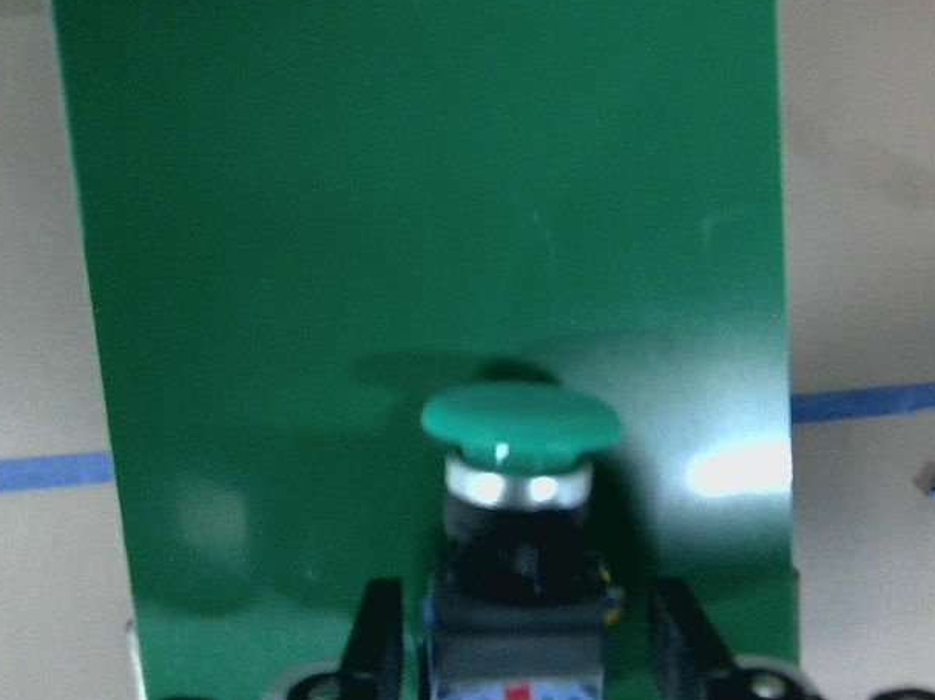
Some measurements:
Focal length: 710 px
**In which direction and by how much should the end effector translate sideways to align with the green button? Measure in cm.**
Close to 0.5 cm to the left.

